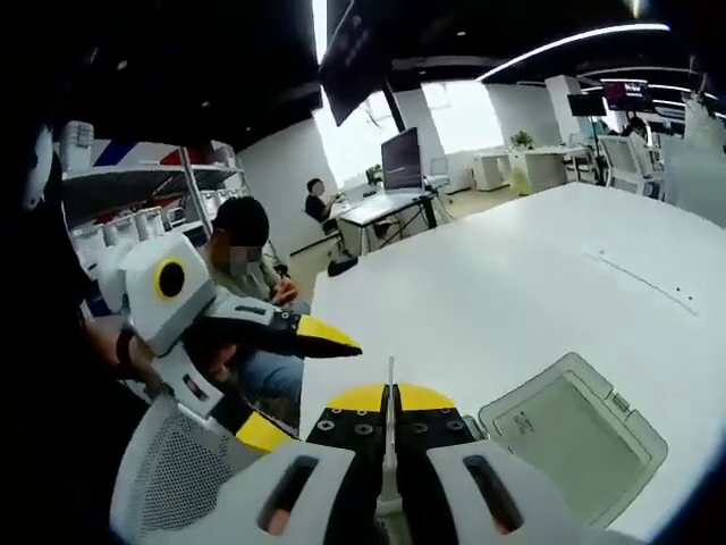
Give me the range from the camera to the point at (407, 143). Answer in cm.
76.7 cm

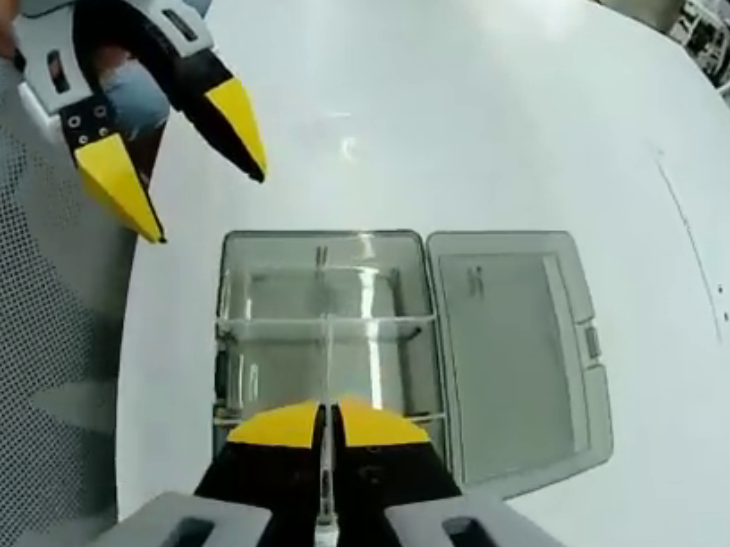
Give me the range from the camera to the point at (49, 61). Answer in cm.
9.7 cm

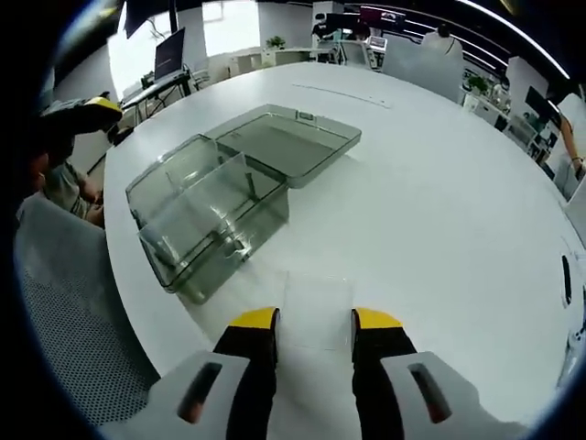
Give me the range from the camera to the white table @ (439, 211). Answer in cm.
18.2 cm

